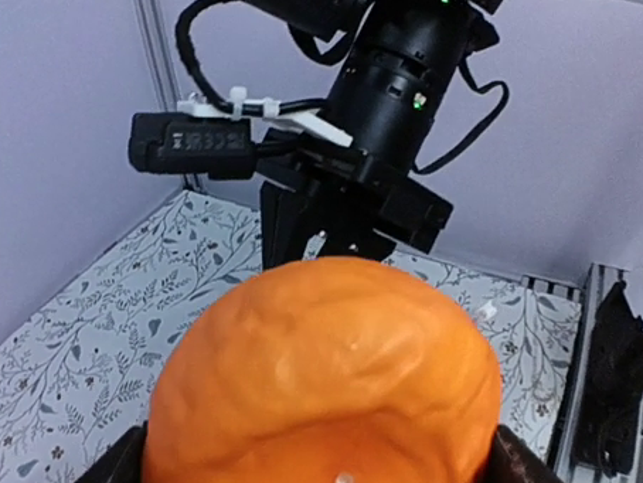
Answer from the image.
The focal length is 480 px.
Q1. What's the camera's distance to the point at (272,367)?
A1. 3.1 inches

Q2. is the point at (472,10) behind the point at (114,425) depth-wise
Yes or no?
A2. No

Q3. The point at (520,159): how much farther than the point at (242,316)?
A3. 19.9 inches

